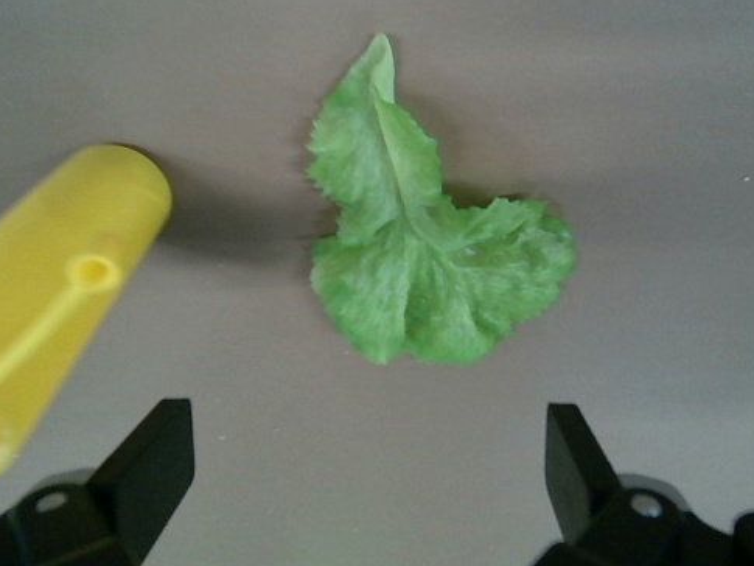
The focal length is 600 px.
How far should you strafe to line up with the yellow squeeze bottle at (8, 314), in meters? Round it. 0.10 meters to the left
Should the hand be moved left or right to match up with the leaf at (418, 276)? Right
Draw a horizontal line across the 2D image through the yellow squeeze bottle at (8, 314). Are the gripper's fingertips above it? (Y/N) N
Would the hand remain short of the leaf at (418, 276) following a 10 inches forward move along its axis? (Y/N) N
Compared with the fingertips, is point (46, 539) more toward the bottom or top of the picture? Bottom
